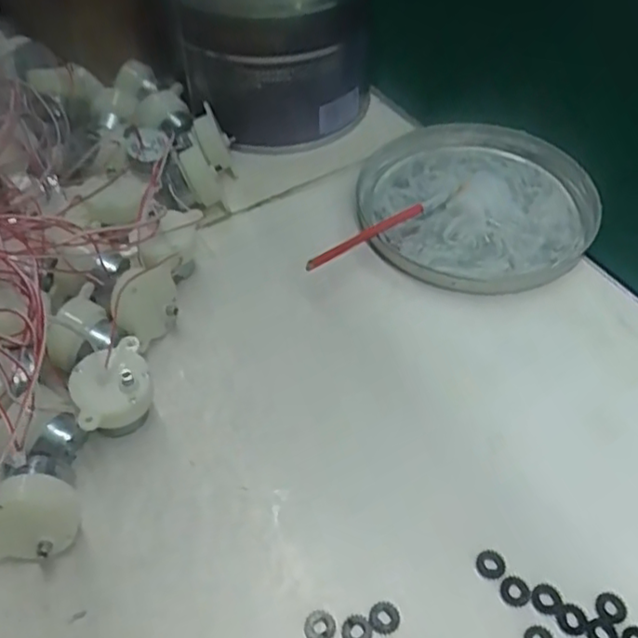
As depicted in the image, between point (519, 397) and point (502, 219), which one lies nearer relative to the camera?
point (519, 397)

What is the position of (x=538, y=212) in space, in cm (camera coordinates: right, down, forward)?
(12.6, -6.1, 37.5)

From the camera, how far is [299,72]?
14.95 inches

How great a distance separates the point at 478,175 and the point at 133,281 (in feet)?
0.72

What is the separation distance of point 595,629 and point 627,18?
0.57 m

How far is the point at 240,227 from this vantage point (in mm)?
369

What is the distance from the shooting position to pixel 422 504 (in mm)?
259

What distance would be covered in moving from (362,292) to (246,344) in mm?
63

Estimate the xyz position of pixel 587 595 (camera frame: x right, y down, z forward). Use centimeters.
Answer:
(9.7, 10.0, 23.8)

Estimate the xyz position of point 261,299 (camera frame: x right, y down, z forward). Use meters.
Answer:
(-0.028, -0.009, 0.326)

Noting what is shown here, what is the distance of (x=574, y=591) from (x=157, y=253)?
228mm

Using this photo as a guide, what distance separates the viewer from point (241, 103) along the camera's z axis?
38.3 centimetres

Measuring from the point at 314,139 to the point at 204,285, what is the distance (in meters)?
0.13

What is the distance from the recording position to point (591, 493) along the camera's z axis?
264mm

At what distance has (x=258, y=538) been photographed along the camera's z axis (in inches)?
9.79

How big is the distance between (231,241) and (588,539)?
8.91 inches

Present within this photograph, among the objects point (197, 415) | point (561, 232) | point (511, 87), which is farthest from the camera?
point (511, 87)

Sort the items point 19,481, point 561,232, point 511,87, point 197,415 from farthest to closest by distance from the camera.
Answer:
point 511,87, point 561,232, point 197,415, point 19,481

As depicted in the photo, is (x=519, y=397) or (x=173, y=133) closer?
(x=519, y=397)

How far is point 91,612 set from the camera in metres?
0.23

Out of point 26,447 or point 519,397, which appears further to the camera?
point 519,397

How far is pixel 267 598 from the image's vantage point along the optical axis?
0.774 ft

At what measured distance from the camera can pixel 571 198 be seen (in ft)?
1.24
